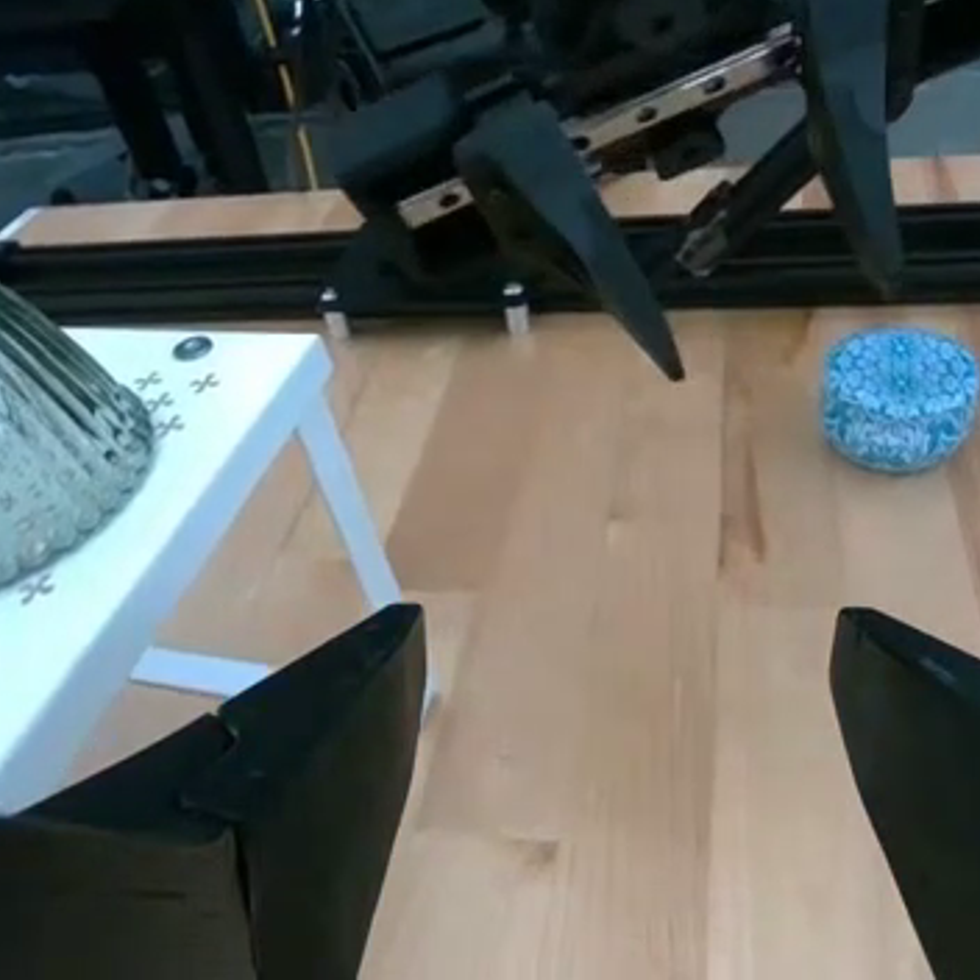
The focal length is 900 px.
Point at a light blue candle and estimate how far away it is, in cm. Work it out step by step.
Position in the image: (903, 396)
Edges: (822, 402), (978, 402)
Apparent size = 978 - 822 = 156 px
True size ≈ 6.0 cm
Distance = focal length · true size / apparent size = 900 · 6.0 / 156 = 34.6 cm
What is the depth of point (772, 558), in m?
0.36
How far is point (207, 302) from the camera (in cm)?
55.5
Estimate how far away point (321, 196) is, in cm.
67.8
